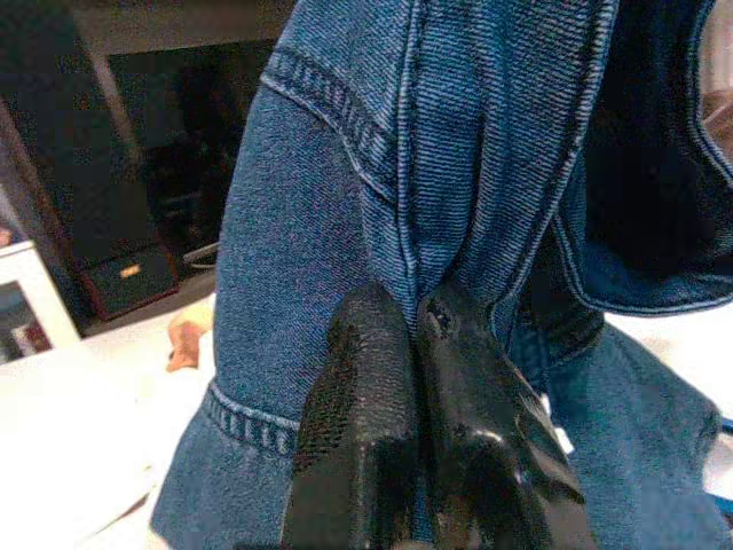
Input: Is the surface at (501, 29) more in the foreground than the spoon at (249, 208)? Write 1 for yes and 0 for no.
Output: This photo doesn't show any spoon.
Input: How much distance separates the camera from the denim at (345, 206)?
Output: That's 10.5 centimeters.
